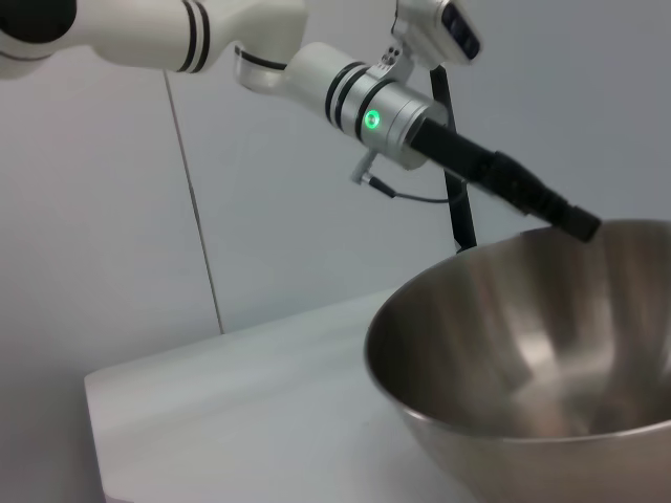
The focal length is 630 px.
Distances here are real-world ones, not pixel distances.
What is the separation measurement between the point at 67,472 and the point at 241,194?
15.93 inches

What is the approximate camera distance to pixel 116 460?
0.537 meters

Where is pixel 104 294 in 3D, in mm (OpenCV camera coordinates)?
(-293, 52, 785)

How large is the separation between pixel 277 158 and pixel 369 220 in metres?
0.163

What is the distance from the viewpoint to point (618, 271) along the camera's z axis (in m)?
0.474

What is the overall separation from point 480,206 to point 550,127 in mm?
184

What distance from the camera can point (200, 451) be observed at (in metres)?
0.530

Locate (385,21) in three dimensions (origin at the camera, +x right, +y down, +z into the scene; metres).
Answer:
(0.060, -0.329, 0.906)

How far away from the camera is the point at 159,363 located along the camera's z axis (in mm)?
789

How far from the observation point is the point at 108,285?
786mm

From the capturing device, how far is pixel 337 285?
906 millimetres

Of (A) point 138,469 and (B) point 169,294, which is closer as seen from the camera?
(A) point 138,469

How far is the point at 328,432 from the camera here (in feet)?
1.705

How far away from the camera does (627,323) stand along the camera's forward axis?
467mm

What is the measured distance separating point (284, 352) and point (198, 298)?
16.0 cm

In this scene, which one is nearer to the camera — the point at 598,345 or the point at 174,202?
the point at 598,345

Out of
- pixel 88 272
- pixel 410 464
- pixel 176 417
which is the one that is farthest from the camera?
pixel 88 272

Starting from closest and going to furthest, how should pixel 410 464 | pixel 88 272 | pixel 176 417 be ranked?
pixel 410 464 < pixel 176 417 < pixel 88 272

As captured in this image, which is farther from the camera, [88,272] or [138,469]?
[88,272]

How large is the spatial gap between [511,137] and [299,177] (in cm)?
28.8

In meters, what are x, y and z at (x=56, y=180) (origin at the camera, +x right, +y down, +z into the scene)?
(-0.337, -0.085, 0.754)

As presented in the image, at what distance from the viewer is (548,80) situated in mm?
764

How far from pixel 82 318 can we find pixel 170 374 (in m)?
0.139
